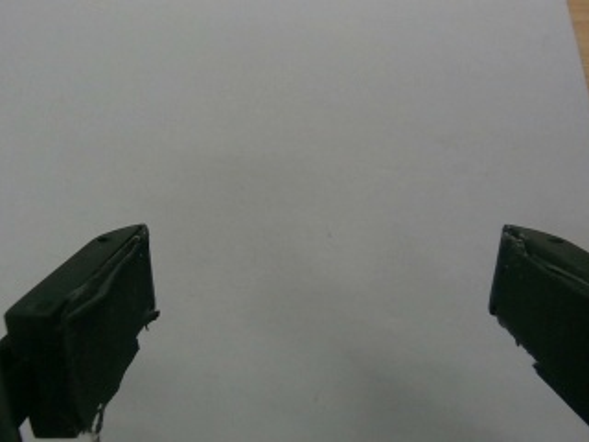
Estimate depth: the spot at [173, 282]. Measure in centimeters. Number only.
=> 14.7
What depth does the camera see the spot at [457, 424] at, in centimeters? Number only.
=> 12.6
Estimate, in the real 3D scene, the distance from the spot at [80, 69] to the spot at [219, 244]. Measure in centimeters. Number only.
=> 13.8
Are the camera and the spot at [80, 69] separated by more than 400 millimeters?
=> nope
